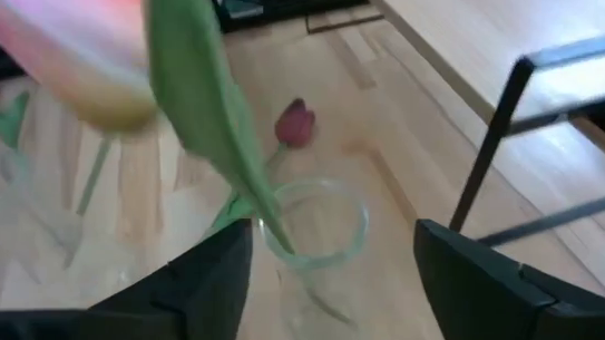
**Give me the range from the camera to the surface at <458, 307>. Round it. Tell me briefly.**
Looks like 0.08 meters.

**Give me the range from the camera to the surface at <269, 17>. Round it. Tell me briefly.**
Looks like 0.55 meters.

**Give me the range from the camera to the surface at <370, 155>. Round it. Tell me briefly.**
Looks like 0.37 meters.

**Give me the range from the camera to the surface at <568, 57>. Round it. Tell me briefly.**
Looks like 0.16 meters.

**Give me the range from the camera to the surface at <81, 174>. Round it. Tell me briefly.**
Looks like 0.38 meters.

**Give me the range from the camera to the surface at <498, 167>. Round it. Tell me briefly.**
Looks like 0.35 meters.

